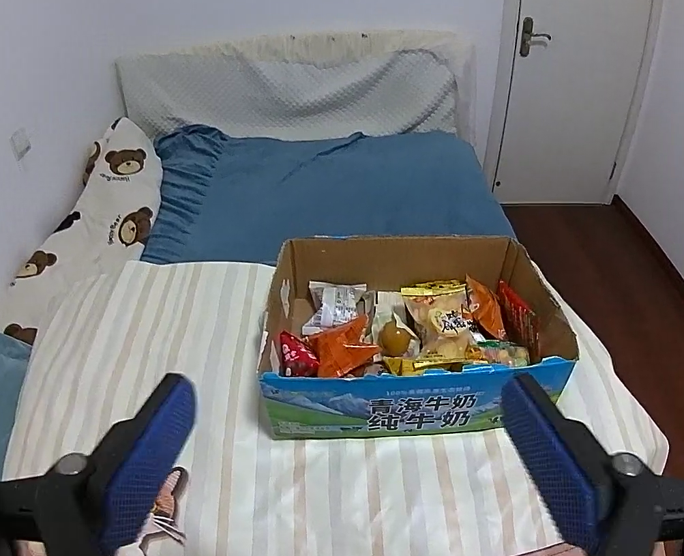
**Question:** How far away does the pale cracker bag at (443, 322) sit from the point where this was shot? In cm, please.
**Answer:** 48.0 cm

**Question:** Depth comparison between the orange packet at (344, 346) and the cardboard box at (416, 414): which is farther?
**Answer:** The orange packet

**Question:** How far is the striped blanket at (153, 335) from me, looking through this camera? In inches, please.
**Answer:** 21.7 in

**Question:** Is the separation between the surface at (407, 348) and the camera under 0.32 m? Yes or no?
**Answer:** No

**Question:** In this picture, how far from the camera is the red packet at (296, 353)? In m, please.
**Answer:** 0.486 m

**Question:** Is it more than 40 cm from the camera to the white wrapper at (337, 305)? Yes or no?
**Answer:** Yes

